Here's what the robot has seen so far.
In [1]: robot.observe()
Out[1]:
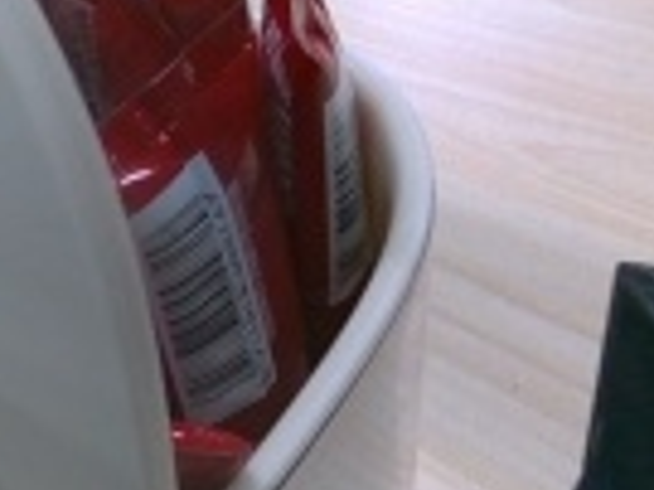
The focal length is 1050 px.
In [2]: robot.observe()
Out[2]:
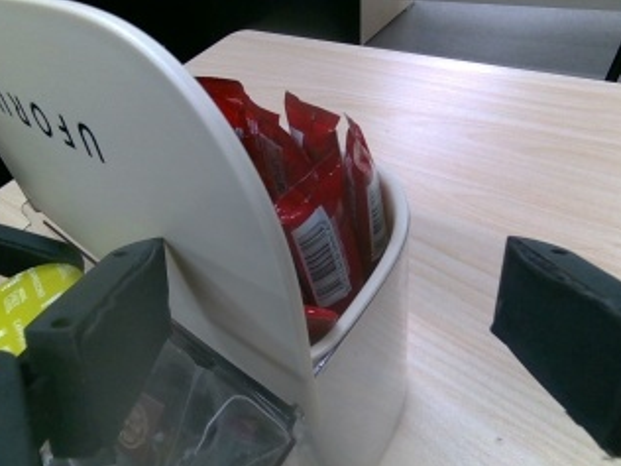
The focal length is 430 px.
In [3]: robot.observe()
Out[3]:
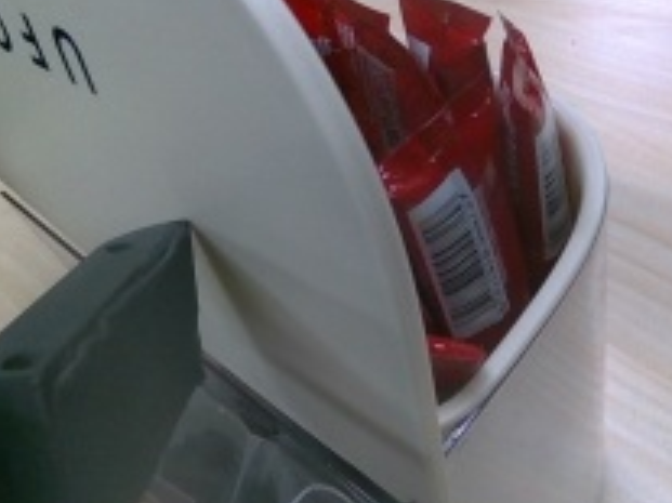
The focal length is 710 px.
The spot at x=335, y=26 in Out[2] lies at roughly 1.274 metres from the camera.
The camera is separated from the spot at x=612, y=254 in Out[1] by 0.291 metres.
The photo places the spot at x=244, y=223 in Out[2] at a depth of 0.083 metres.
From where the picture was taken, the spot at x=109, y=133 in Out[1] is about 0.099 metres away.
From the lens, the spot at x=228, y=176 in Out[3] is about 0.084 metres away.
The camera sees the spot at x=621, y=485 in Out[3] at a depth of 0.216 metres.
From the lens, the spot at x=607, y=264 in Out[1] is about 0.289 metres away.
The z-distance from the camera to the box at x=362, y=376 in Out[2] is 0.135 metres.
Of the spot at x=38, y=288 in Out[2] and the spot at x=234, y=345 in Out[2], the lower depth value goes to the spot at x=234, y=345 in Out[2].
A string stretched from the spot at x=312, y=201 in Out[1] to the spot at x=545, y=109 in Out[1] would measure 0.220 metres.
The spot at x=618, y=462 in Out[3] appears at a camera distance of 0.221 metres.
